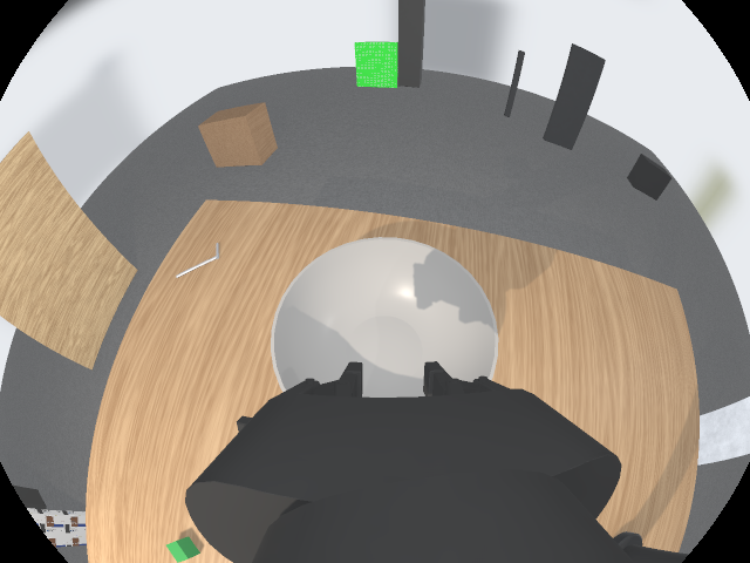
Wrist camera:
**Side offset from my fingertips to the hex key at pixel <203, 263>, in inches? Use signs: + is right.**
-10.2

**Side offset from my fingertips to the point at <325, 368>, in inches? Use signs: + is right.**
-2.3

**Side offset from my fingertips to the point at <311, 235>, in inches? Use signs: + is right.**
-3.9

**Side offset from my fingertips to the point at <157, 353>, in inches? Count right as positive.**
-11.7

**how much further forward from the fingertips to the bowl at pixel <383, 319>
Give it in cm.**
12.2

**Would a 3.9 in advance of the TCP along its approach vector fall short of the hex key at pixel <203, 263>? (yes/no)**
Yes.

